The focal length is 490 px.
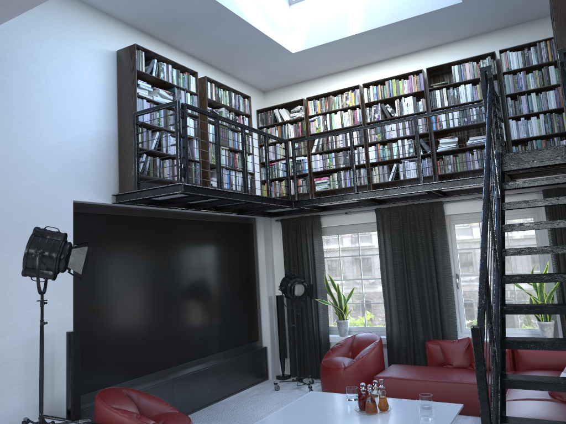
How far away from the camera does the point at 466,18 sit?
19.7 feet

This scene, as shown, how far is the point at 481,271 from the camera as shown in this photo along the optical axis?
2.70 m

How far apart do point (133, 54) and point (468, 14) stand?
3.95 m

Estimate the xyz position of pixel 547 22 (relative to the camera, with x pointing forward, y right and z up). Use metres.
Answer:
(6.08, 3.28, 2.10)

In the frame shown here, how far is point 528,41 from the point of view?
6165mm

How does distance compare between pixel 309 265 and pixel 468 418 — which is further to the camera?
pixel 309 265

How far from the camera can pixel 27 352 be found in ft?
13.6

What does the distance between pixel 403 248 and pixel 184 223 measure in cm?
293

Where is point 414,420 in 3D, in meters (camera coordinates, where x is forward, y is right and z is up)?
(4.36, 1.17, -2.04)

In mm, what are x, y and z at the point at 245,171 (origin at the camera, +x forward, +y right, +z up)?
(5697, -434, 244)

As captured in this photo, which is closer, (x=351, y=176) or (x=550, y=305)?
(x=550, y=305)

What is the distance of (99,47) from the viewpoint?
5238 mm

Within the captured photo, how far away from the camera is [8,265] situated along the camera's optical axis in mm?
4106

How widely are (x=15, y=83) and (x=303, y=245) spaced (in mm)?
4435

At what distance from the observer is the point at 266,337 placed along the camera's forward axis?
24.3ft

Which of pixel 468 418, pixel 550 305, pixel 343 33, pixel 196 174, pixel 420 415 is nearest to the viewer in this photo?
pixel 550 305

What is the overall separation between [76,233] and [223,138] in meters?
2.36

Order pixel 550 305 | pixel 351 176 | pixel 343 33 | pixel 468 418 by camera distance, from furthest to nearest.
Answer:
pixel 351 176 → pixel 343 33 → pixel 468 418 → pixel 550 305

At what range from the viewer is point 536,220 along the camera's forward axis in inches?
238

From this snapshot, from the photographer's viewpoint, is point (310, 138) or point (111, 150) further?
point (310, 138)

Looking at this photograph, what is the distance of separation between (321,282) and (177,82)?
3.48 meters

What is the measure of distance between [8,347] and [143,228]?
1.93 meters

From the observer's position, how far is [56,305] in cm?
444
